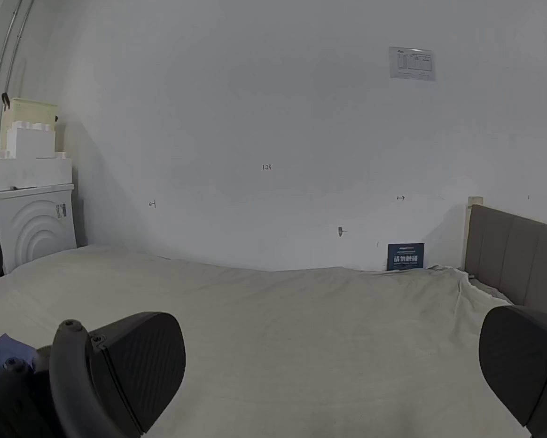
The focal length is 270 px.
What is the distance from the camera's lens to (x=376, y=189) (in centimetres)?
111.0

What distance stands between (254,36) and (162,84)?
550 millimetres

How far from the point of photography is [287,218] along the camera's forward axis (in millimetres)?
1220

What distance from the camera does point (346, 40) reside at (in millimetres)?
1010

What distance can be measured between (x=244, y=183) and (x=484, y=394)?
116.7 centimetres

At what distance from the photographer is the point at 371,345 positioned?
2.020 feet

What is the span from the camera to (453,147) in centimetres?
99.0

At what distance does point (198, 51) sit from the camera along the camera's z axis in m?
1.176

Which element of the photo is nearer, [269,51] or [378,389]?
[378,389]

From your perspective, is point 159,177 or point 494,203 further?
point 159,177

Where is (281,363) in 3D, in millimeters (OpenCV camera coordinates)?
(4, 346, 592)

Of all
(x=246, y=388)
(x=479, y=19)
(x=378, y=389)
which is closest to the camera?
(x=378, y=389)

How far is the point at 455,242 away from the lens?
106.4 centimetres

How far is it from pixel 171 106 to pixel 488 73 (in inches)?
64.30

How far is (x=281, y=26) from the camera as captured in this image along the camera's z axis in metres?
1.062

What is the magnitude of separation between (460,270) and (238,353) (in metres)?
1.023

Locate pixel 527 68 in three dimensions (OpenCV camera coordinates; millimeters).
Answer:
(1299, -762, 778)
